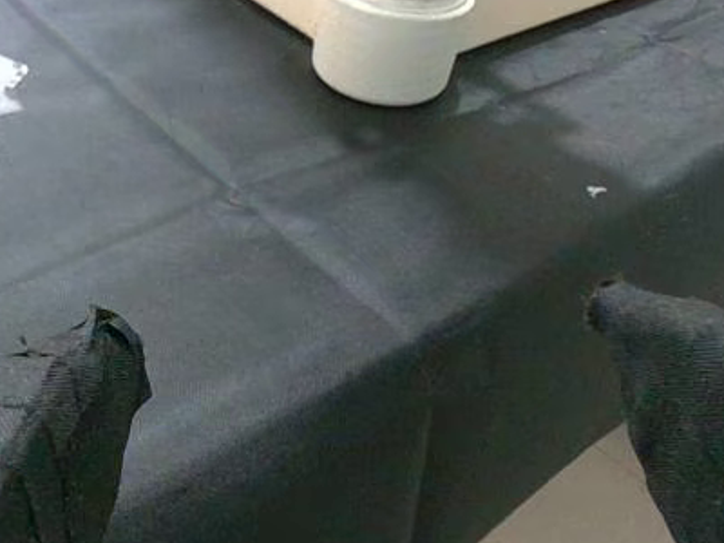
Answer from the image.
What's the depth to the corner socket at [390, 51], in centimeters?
23.7 cm
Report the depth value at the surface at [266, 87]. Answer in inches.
9.5 in
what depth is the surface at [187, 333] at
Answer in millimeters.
162 mm
